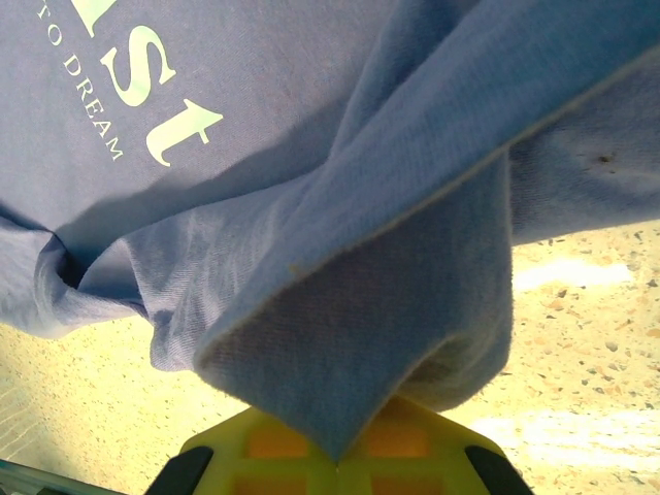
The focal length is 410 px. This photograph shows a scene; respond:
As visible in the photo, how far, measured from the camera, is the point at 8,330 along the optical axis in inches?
12.94

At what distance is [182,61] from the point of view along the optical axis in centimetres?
13.8

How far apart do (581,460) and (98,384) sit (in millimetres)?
301

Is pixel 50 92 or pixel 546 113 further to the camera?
pixel 50 92

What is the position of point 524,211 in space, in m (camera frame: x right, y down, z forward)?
(0.049, -0.010, 0.102)

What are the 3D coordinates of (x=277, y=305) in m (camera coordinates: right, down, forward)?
(-0.009, 0.009, 0.070)

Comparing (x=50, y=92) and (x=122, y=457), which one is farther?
(x=122, y=457)

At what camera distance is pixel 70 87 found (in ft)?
0.553

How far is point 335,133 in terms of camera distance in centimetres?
12.4

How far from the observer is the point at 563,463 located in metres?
0.139

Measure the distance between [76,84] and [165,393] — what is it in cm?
17.9

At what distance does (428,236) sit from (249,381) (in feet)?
0.140

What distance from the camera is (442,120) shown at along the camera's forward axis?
80 millimetres

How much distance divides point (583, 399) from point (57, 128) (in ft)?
0.780

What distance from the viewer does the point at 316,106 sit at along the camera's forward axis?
0.123 meters

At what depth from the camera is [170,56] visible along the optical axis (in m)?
0.139

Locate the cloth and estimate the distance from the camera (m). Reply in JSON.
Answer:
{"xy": [392, 258], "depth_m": 0.076}

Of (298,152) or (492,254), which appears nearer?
(492,254)
